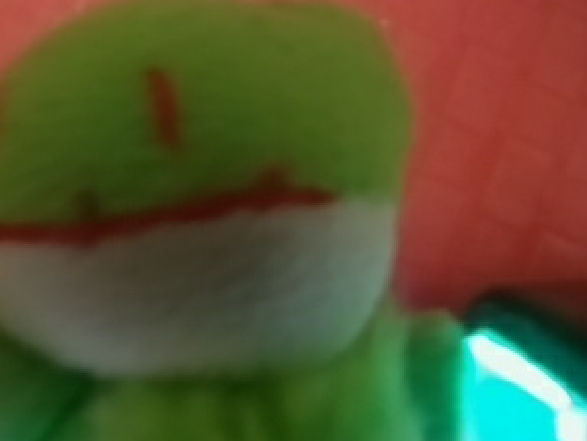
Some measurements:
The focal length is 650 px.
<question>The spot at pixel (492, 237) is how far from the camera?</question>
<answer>I'd estimate 79 millimeters.</answer>
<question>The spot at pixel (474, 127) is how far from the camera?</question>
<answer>I'd estimate 77 millimeters.</answer>
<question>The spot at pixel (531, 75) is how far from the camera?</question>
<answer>I'd estimate 78 millimeters.</answer>
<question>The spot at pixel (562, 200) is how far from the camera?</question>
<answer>I'd estimate 81 millimeters.</answer>
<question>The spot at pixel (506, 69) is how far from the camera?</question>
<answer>I'd estimate 78 millimeters.</answer>
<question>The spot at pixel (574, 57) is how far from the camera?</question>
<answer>I'd estimate 79 millimeters.</answer>
